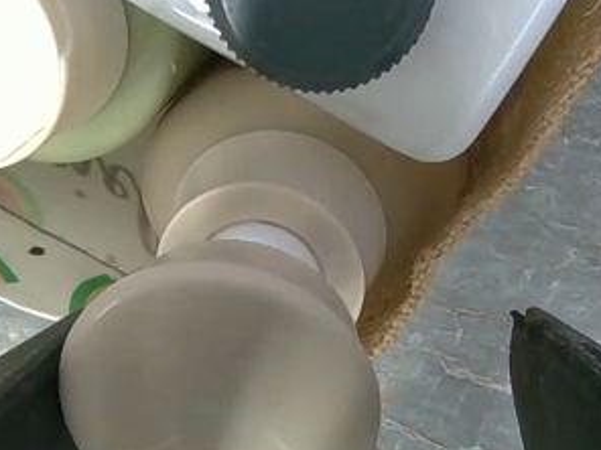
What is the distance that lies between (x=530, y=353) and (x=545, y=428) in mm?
13

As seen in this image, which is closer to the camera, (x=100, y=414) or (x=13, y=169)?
(x=100, y=414)

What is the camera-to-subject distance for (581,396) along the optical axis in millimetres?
109

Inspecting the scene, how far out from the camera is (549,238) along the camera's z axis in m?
0.316

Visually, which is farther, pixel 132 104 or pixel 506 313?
pixel 506 313

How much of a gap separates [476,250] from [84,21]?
20.8 cm

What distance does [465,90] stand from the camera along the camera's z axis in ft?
0.447

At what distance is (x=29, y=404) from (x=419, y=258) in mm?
90

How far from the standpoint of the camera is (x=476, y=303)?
332 millimetres

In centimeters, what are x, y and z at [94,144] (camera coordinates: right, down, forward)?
(-4.9, -1.9, 19.0)

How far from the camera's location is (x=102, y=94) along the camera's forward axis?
0.174m

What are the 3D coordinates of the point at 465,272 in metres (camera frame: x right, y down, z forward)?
(0.069, 0.020, 0.327)

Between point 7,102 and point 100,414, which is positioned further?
point 7,102

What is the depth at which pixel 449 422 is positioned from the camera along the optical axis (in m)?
0.358

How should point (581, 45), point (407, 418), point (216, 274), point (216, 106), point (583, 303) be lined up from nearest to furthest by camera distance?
point (216, 274)
point (581, 45)
point (216, 106)
point (583, 303)
point (407, 418)

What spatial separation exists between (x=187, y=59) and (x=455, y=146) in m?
0.077

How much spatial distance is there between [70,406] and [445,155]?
0.076 m

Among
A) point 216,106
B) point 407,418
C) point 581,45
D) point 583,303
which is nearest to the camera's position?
point 581,45

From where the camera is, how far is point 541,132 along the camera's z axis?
0.475 ft

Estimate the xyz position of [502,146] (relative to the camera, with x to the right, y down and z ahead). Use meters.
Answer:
(0.040, -0.015, 0.155)

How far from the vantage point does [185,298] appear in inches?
4.26

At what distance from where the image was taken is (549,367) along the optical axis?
0.406 feet

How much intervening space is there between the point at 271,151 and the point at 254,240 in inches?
1.25
